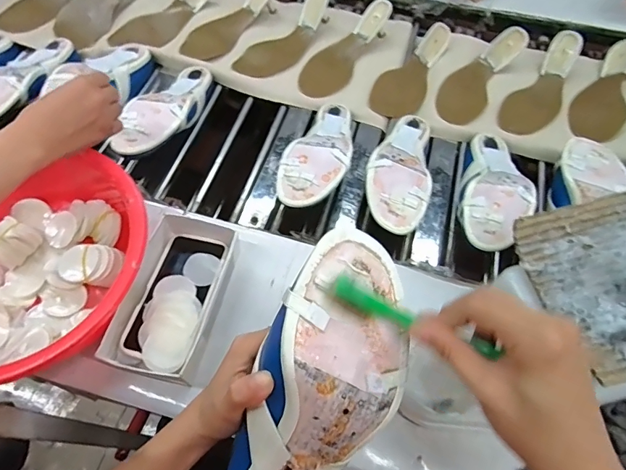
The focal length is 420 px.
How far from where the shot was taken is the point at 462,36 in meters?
0.870

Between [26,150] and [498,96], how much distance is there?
0.775 metres

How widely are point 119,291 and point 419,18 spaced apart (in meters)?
0.849

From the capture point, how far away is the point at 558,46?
81.9 centimetres

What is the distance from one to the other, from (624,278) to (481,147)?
0.369 meters

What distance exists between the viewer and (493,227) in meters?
0.563

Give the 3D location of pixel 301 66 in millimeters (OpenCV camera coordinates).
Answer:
(-22, -329, 817)

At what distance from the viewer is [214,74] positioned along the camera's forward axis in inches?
30.81

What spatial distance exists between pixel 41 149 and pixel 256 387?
0.348 m

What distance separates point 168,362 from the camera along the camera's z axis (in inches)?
18.14

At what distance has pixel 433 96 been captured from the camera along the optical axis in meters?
0.793

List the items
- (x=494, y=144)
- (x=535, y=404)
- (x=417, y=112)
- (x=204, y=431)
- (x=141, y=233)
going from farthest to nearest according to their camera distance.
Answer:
(x=417, y=112) > (x=494, y=144) > (x=141, y=233) > (x=204, y=431) > (x=535, y=404)

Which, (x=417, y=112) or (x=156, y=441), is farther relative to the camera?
(x=417, y=112)

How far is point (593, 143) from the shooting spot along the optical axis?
654 millimetres

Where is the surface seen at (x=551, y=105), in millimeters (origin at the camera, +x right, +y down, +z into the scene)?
(448, -243, 785)

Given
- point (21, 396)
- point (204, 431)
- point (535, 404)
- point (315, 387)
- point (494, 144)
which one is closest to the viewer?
point (535, 404)

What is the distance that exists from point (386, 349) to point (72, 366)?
15.10 inches

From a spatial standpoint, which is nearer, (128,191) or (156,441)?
(156,441)

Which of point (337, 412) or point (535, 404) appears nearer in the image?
point (535, 404)

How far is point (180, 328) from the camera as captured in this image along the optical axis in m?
0.476

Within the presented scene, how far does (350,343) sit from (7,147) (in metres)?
0.385

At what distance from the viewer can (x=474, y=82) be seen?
0.821m

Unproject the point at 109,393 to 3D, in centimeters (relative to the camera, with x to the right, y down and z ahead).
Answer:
(-23.5, 18.3, 48.3)
